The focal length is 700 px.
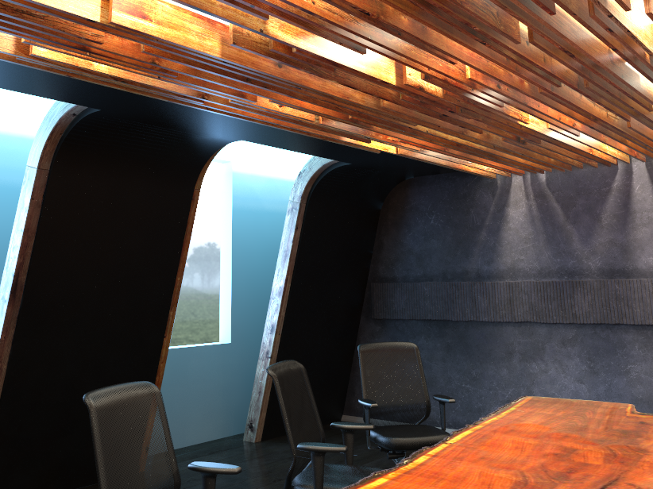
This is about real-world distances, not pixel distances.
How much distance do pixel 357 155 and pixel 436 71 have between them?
10.9 feet

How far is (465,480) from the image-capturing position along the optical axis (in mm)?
3513

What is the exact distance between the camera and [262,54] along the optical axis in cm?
358

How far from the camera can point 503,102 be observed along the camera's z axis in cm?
473

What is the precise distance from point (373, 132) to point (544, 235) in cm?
313

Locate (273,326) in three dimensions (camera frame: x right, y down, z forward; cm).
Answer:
(-61, 92, 824)

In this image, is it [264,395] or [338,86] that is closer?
[338,86]

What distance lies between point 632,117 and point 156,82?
3.87 meters

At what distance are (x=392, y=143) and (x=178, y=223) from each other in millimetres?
2196

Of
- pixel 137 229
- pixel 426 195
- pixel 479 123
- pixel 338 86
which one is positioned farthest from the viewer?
pixel 426 195

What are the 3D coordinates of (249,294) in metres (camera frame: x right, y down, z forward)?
(-0.99, 0.61, 9.04)

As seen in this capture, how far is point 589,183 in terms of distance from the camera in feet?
25.4

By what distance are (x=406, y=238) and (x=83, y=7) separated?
21.4 ft

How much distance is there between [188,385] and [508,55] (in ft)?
18.9

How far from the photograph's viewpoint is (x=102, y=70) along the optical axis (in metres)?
3.83

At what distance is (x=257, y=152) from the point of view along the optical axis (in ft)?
30.4

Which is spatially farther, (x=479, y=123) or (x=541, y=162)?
(x=541, y=162)

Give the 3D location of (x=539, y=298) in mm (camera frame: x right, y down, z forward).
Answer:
(2344, 566, 8053)

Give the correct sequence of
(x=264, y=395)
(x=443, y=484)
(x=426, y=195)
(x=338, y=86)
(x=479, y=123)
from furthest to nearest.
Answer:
(x=426, y=195)
(x=264, y=395)
(x=479, y=123)
(x=338, y=86)
(x=443, y=484)

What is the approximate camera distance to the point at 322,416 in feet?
30.4

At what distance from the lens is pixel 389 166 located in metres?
8.03

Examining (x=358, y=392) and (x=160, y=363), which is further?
(x=358, y=392)

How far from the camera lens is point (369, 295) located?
9.44 meters
